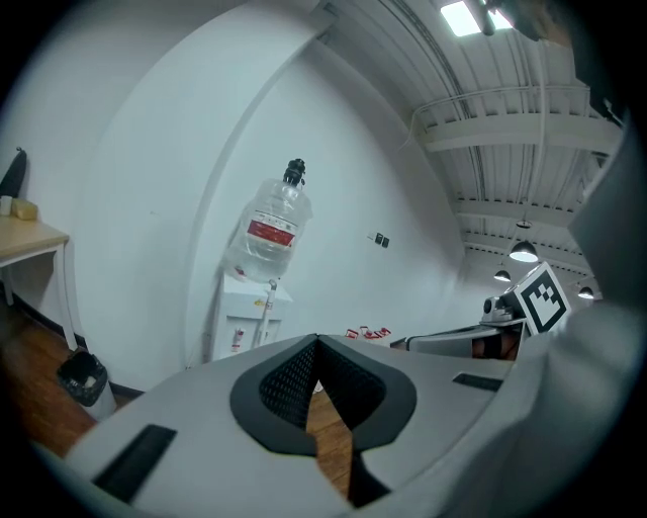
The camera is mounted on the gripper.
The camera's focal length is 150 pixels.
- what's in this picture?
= A fisheye view of a white-walled room with a robot gripper in the foreground, a large clear jug with a red and white label on a white stand, a table and bin on the left, and hanging lamps under a white metal ceiling.
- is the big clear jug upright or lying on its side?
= It's roughly upright, with its dark top pointing up.
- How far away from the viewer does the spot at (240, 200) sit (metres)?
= 0.70
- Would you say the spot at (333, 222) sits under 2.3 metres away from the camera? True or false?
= true
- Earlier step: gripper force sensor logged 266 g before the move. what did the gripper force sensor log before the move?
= It logged 266 g.
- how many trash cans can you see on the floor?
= just one
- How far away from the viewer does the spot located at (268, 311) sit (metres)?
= 0.59
